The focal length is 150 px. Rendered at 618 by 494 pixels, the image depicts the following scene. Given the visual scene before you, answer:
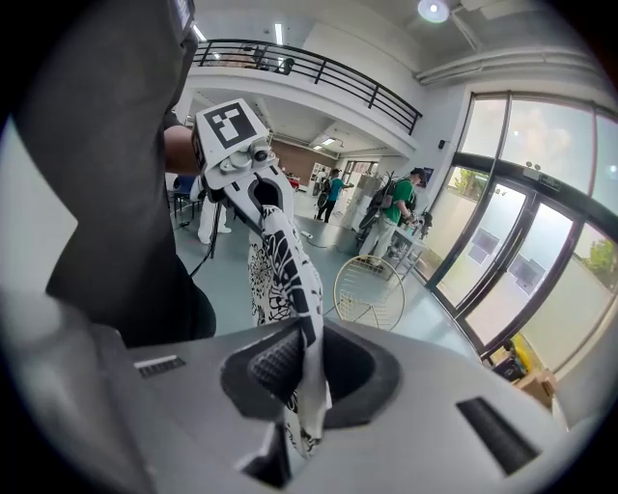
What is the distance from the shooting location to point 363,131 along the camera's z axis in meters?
2.565

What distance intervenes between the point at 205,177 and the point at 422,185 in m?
3.538

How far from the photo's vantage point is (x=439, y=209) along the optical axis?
2.323 m

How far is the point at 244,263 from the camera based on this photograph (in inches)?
59.73

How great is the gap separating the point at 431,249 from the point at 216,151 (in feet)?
11.079

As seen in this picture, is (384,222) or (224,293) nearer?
(224,293)

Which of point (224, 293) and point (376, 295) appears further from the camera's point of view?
point (376, 295)

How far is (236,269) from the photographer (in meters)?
1.400

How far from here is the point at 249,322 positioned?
0.991 m

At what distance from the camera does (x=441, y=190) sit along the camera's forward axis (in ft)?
7.464

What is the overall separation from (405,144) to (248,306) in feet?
13.899

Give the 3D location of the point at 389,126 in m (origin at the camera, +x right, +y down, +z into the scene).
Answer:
(1.676, -2.541, 2.398)

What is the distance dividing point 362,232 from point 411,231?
1.433m

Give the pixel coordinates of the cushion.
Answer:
(295, 299)

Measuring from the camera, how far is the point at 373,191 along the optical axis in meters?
3.348

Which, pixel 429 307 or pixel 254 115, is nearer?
pixel 254 115

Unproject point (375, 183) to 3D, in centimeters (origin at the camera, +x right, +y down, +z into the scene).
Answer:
(157.5, -152.0, 328.9)

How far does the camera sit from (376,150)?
404.8cm
